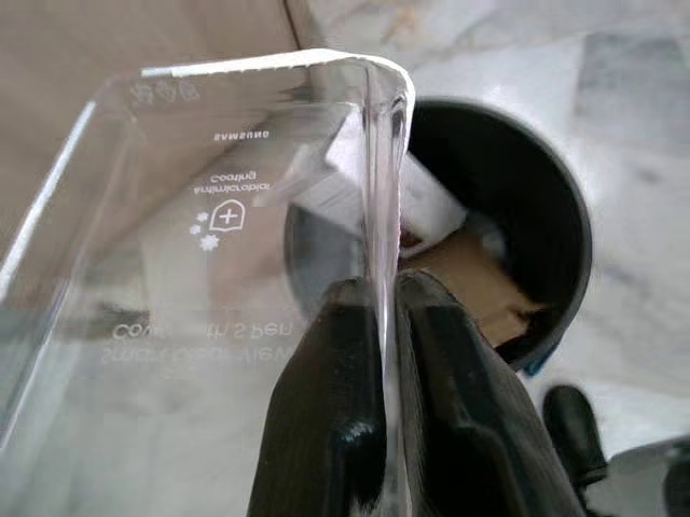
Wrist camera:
Input: Can you tell how far point 493,317 is from the camera? Tell me briefly.
Output: Close to 47.0 cm.
Input: Let me know whether point 343,349 is farther from the camera than 3.7 cm. Yes or no?
Output: yes
Input: Checking: how far is point 438,308 from my camera right now? Tell me briefly.
Output: About 7.5 cm from the camera.
Input: distance from point 594,355 to point 644,304? Tell me briefly.
Output: 11.1 cm
Input: Distance of point 594,355 from camera < 150 cm? Yes or no?
Output: yes
Input: Depth-wise, which is further back, point 74,55 or point 644,304? Tell me briefly.
Output: Point 644,304, by depth.
